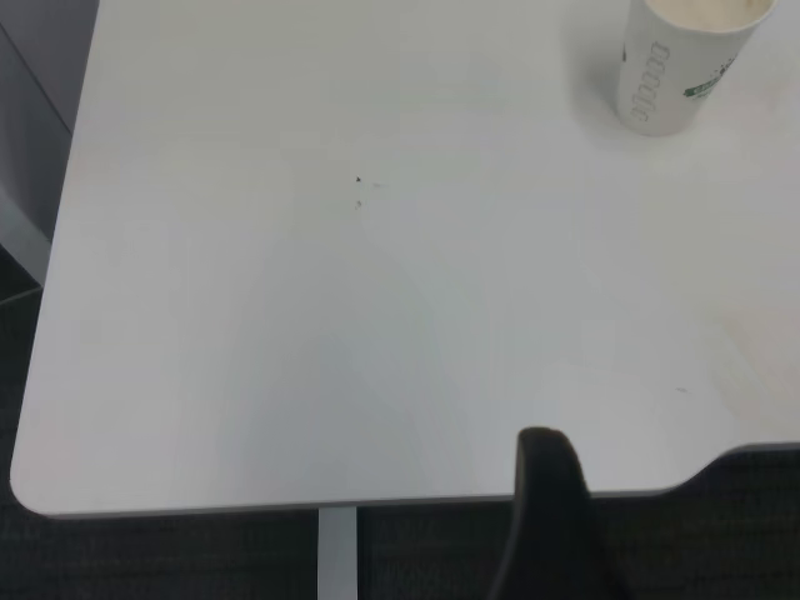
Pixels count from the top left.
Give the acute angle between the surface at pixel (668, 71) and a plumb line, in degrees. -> 9 deg
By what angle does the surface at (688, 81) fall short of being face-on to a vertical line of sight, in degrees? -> 81 deg
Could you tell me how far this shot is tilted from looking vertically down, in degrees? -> 26 deg
